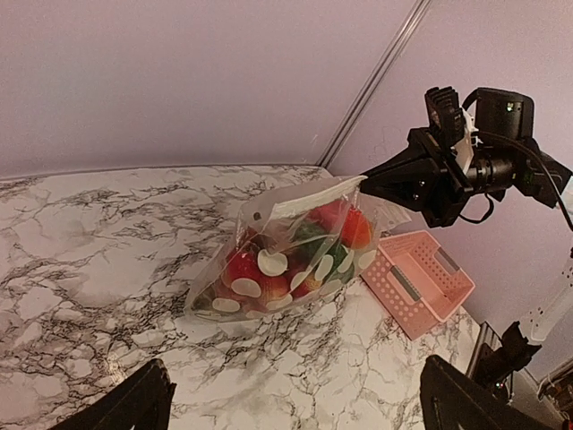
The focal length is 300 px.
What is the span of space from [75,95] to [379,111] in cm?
81.1

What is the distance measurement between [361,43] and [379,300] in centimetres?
66.0

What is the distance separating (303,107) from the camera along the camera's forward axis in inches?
30.07

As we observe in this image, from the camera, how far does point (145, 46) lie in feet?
1.31

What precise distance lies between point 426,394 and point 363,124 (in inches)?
36.42

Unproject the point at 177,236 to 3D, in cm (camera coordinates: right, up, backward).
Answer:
(-18.1, -2.5, -45.5)

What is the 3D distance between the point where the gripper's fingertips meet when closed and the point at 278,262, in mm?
176

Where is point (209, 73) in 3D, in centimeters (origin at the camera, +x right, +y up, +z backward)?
(-15.8, 28.4, -51.9)

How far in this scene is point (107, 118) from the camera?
0.44 metres

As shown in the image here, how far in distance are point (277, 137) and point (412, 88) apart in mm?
433

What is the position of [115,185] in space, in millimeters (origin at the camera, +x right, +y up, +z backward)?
(-308, 61, -465)

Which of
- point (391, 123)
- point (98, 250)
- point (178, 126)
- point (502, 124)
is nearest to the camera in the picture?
point (502, 124)

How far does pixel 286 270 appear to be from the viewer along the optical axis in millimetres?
272

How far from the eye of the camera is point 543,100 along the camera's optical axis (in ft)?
1.81

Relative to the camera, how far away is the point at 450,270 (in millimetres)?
713

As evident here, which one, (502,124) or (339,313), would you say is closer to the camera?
(502,124)

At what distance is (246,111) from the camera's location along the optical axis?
65.0cm

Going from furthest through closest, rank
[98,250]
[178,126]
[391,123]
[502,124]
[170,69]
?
[391,123] > [178,126] > [170,69] > [98,250] > [502,124]

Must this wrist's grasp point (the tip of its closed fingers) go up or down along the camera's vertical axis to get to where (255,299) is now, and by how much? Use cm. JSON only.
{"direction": "down", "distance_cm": 2.1}

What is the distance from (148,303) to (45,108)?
1.147ft

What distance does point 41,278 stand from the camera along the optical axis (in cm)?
28.1

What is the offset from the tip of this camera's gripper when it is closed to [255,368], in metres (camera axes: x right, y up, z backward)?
(-0.047, -0.133, -0.255)

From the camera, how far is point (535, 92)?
1.842 ft

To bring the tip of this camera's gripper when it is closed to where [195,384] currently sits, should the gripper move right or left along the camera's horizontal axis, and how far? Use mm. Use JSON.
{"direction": "left", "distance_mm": 110}

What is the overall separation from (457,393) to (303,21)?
68.6 centimetres

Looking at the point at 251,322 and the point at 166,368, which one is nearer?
the point at 166,368

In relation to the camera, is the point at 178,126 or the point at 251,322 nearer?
the point at 251,322
